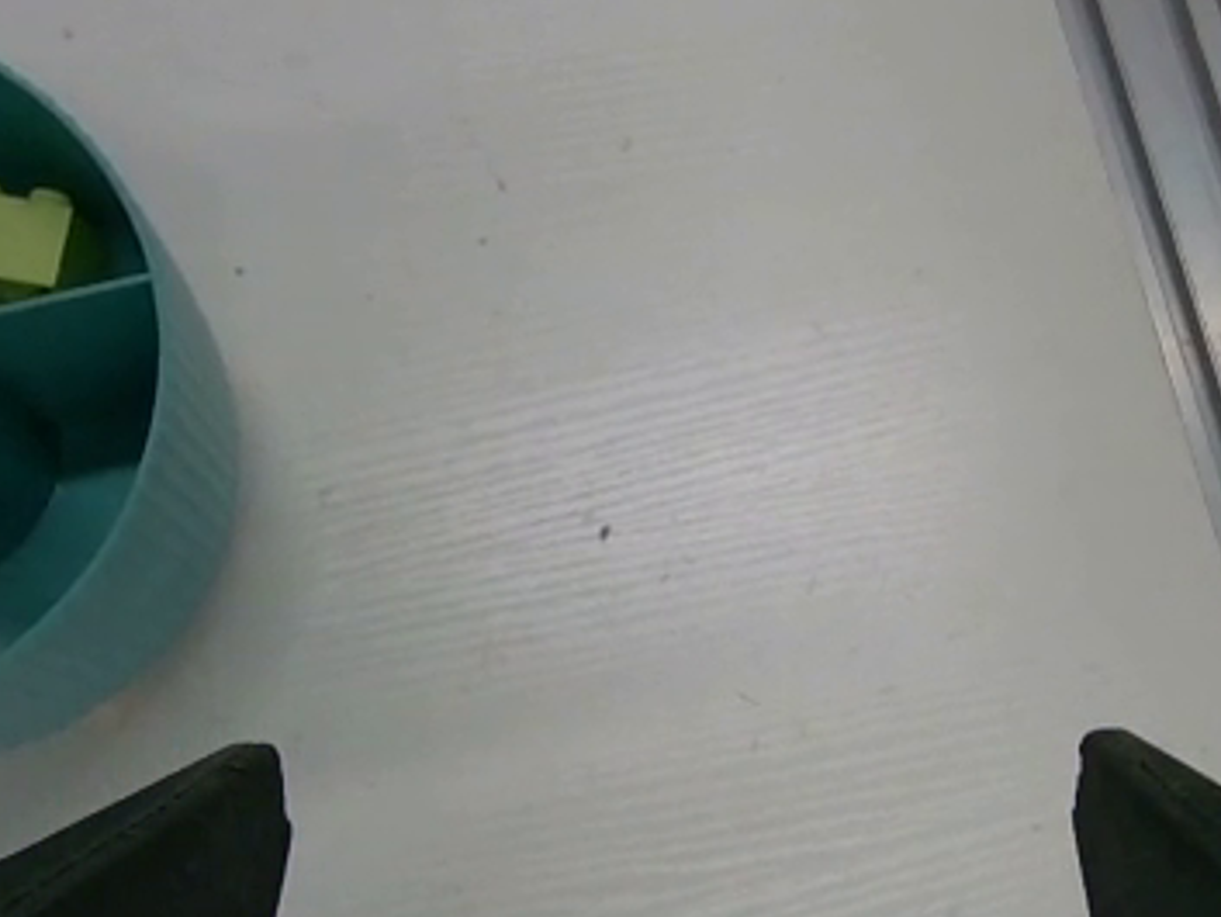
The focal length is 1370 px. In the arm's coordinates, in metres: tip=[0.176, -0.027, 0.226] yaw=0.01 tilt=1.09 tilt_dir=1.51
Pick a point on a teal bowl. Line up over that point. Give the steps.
Teal bowl: at (1, 517)
Where the gripper would land: (611, 832)
Error right in the picture ≈ -0.138 m
Error up in the picture ≈ 0.068 m
Picture right, in the arm's axes = (cos(yaw), sin(yaw)) = (cos(0.01), sin(0.01)) = (1.000, 0.010)
Picture up, in the arm's axes = (-sin(yaw), cos(yaw)) = (-0.010, 1.000)
Move = error right × picture right + error up × picture up = -0.138 × (1.000, 0.010) + 0.068 × (-0.010, 1.000) = (-0.139, 0.067) m
Target = tip + move = (0.176, -0.027) + (-0.139, 0.067) = (0.037, 0.040) m
Length of the move = √((-0.139)² + 0.067²) = 0.154 m
Lined up before the move (within 0.02 m)? 0.154 ≥ 0.02, so no
